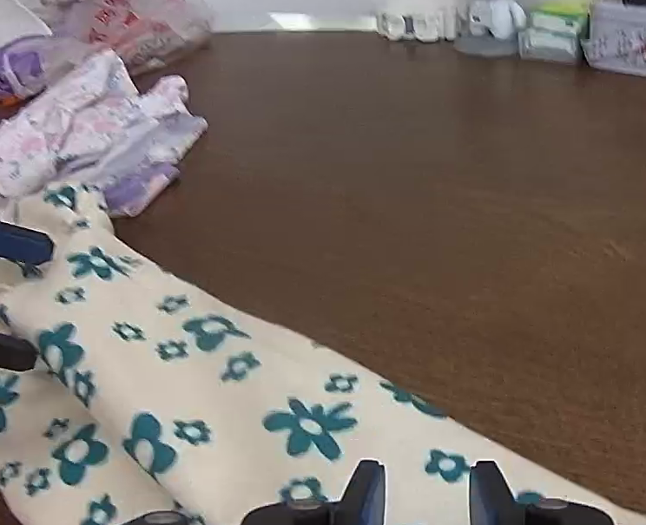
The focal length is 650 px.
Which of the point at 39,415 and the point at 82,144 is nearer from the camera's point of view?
the point at 39,415

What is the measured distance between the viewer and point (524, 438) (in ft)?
0.746

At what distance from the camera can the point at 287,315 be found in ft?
1.032

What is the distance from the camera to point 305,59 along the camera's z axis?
67.9 centimetres

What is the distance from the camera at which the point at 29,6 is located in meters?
0.805

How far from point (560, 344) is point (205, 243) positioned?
0.715ft

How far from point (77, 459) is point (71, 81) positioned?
16.12 inches

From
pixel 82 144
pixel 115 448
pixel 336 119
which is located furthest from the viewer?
pixel 336 119

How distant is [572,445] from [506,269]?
115mm

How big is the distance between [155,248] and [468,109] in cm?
26.4

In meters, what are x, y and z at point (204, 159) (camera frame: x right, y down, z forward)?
(-0.093, -0.080, 0.497)

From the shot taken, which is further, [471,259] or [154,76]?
[154,76]

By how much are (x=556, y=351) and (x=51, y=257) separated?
9.87 inches

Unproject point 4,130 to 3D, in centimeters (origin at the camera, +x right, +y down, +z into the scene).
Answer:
(-24.8, -10.4, 45.2)

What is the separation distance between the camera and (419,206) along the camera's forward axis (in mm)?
379

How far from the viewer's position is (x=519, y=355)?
26.4 cm

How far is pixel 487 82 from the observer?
0.542 metres

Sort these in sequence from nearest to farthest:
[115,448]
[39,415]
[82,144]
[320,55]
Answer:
[115,448], [39,415], [82,144], [320,55]

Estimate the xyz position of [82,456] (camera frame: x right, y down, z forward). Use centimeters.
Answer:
(-10.2, 7.7, 24.8)

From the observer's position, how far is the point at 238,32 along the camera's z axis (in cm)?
84.3

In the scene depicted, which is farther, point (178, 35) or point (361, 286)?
point (178, 35)

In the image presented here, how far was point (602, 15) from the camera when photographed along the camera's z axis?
0.519m

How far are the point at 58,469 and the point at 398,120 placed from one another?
357 mm
